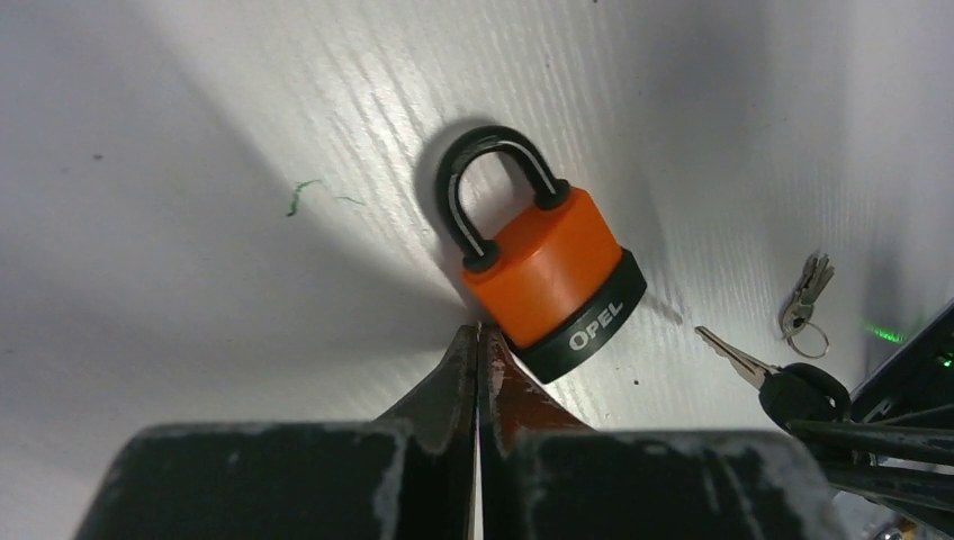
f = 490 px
After turning this image a quarter turn clockwise, is the orange padlock above or below the silver key seen at (749, 366)?

above

If the screen darkens row by row starting at the top, which of the orange padlock or the silver key seen at (749, 366) goes dark first?

the orange padlock

If I drag the orange padlock straight away from the silver key seen at (749, 366), which way does it move in the image, right or left?

left

